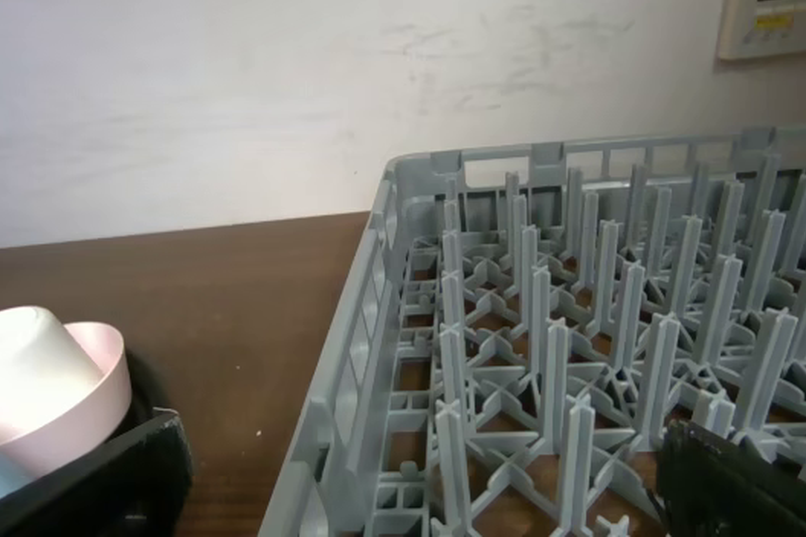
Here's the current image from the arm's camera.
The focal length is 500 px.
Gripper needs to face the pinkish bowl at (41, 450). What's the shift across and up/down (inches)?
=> Translate 9.1 in to the left and 6.2 in down.
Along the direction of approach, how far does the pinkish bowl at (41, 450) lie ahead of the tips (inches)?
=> Around 5.9 in forward.
